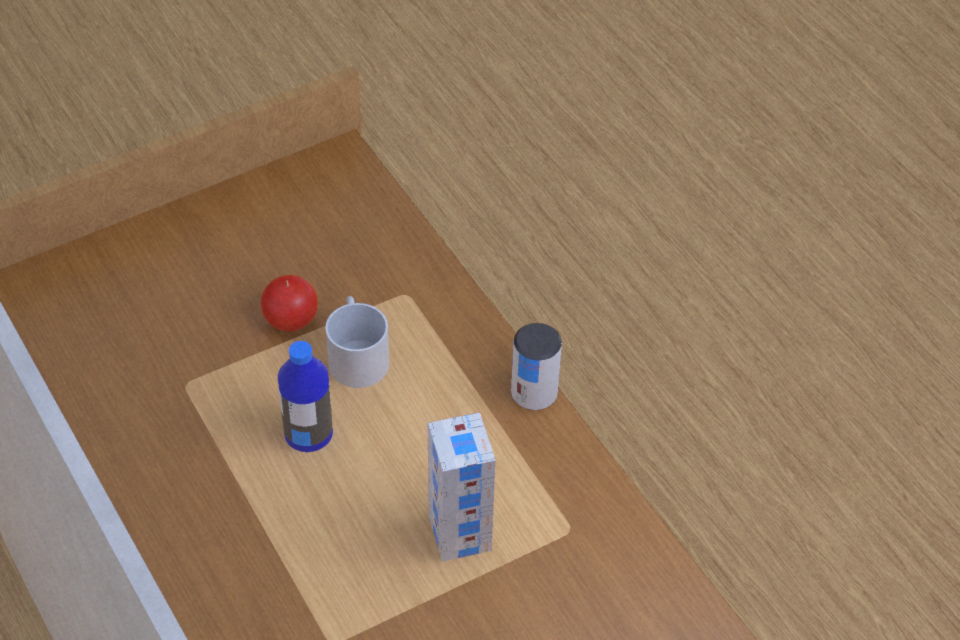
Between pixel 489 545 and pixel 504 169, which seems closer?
pixel 489 545

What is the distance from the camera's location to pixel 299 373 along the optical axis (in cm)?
230.8

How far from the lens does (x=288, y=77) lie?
12.791 feet

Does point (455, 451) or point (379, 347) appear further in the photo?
point (379, 347)

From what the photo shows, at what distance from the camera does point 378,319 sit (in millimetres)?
2486

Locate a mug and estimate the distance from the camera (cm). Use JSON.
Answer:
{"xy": [357, 344], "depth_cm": 253.6}

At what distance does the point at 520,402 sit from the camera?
8.085 ft

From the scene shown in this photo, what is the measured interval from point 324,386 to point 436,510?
0.748 feet

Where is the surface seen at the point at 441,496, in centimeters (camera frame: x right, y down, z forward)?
(-4.8, 22.2, 219.8)

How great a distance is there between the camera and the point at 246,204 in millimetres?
2717

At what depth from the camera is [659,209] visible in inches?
144.08

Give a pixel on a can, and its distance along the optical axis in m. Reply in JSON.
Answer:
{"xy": [536, 366], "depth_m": 2.390}

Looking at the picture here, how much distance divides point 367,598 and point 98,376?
0.537 metres

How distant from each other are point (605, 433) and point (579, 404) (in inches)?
3.23

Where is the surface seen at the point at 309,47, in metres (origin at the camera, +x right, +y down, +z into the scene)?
(-0.387, -0.618, 3.964)

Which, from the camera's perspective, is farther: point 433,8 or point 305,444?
point 433,8

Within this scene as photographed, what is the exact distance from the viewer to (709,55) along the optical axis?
3.970 metres

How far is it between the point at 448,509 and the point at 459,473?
76 millimetres

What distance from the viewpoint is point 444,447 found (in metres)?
2.170
